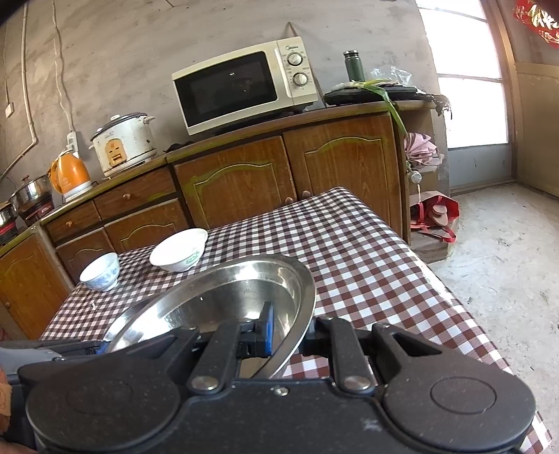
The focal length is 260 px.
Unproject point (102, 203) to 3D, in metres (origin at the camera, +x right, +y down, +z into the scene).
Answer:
(-0.687, -0.162, 0.822)

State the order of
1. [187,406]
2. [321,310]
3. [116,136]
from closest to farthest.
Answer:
[187,406]
[321,310]
[116,136]

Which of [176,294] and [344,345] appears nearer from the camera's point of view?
[344,345]

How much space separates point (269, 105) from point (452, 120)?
4.418ft

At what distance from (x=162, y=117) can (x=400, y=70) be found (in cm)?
118.7

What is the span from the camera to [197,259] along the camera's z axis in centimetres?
56.5

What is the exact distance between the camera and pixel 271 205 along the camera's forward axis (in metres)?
0.852

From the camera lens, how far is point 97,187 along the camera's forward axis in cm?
79.4

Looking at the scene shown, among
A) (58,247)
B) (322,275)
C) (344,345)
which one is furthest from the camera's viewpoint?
(58,247)

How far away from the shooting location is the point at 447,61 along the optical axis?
110.3 centimetres

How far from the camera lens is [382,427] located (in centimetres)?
4.0

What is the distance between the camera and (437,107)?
25.56 inches

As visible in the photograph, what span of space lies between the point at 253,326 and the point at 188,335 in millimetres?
28

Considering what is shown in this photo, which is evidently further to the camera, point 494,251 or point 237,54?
point 494,251

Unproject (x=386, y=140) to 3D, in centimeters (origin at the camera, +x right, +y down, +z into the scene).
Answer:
(34.6, -34.4, 75.4)

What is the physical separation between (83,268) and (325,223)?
1078mm

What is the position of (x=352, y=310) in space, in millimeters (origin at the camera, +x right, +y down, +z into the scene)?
(101, 92, 349)

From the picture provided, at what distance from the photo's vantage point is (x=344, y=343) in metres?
0.076

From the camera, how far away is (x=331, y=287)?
40.7 centimetres

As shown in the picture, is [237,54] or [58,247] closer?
[237,54]

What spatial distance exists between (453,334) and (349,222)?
13.98 inches

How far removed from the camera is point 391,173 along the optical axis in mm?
808

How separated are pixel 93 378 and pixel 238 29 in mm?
1401
